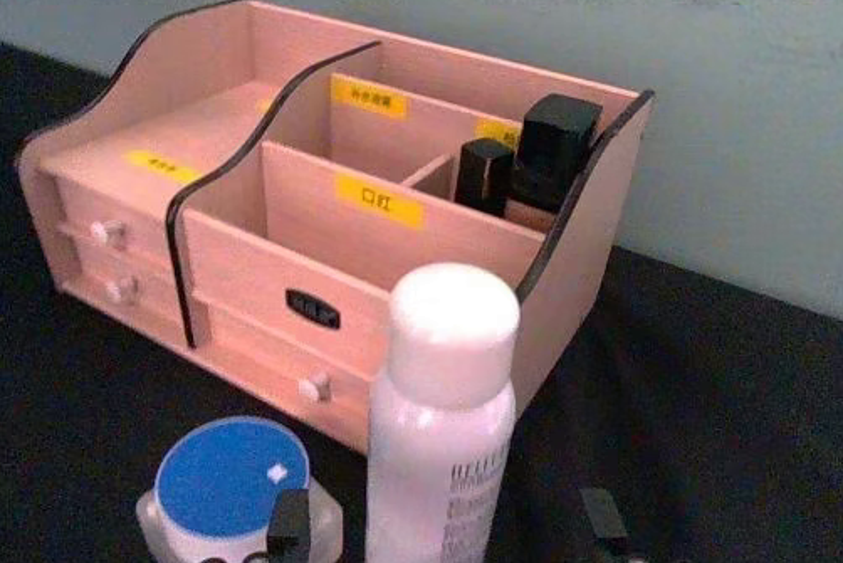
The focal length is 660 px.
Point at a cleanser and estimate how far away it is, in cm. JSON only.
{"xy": [442, 454], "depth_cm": 18.2}
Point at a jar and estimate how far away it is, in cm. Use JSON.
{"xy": [234, 505], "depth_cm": 22.5}
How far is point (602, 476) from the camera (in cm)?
31.2
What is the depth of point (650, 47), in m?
0.416
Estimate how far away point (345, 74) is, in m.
0.381
